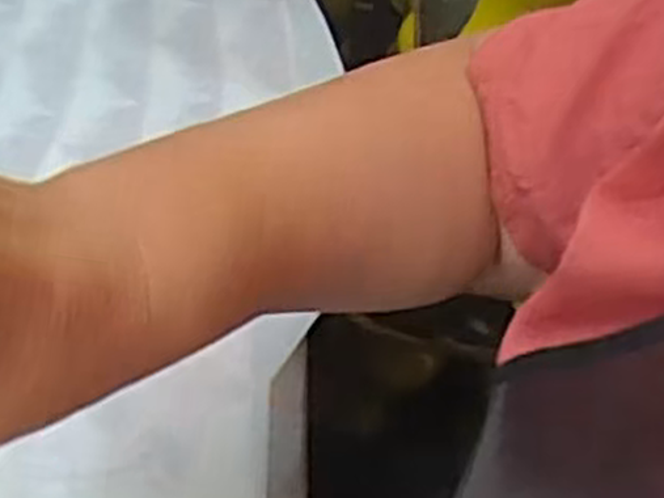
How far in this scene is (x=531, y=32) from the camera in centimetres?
36.8

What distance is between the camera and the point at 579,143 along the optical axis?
0.333 m

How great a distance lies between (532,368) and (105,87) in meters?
0.322

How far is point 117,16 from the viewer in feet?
1.951

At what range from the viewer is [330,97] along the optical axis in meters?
0.358

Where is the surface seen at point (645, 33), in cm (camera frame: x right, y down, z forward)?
(8.8, -6.4, 31.4)

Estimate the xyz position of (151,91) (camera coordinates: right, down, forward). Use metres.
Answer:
(-0.103, -0.089, 0.566)

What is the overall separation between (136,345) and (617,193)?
143mm

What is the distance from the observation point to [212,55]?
1.956ft

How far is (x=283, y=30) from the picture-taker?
2.048 ft

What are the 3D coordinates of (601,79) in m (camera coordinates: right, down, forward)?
(0.079, -0.052, 0.325)

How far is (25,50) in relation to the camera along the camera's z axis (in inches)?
21.99

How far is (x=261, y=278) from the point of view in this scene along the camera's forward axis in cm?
29.8

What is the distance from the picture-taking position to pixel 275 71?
0.599 meters
